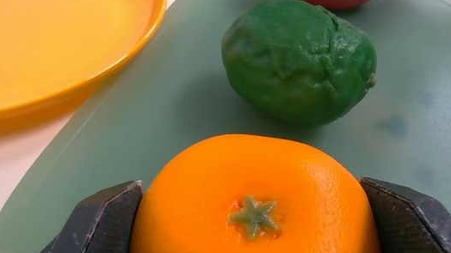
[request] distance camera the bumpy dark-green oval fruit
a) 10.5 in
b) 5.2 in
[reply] b
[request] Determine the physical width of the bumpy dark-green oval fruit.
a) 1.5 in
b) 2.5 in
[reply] b
